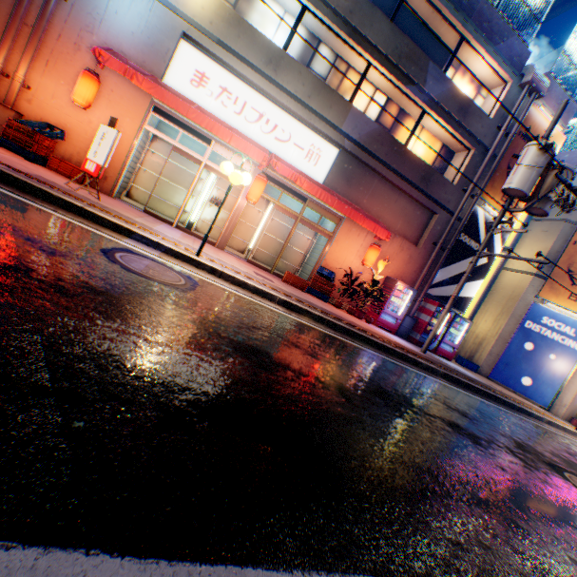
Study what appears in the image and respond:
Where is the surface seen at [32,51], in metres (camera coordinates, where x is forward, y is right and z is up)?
(8.00, -6.70, 6.20)

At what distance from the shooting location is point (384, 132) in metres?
11.4

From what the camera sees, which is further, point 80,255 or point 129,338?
point 80,255

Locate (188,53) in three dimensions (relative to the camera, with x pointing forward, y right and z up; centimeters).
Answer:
(939, -308, 724)

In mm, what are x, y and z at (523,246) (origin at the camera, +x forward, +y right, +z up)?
(16235, 12617, 2238)

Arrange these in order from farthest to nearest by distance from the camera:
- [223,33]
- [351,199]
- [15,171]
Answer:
[351,199] → [223,33] → [15,171]

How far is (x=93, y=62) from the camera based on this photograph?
8.64 meters

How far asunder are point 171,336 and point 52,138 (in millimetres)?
8988

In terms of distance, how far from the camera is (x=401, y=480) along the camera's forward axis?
233 cm

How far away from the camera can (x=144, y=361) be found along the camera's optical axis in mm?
2167

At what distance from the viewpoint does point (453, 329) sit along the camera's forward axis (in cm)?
1370

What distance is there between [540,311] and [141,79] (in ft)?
61.6

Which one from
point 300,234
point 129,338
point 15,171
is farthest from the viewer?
point 300,234

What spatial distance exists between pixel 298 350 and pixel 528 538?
9.35ft

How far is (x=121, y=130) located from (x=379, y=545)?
11207 millimetres

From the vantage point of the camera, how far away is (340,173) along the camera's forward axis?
38.1ft

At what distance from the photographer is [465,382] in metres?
9.24

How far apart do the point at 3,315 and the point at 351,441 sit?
103 inches

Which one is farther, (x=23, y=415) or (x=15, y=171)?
(x=15, y=171)

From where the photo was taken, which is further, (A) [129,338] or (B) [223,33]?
(B) [223,33]

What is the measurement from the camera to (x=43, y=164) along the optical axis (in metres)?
8.34

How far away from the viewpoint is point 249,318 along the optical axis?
4675mm

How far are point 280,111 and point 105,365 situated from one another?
10835 millimetres
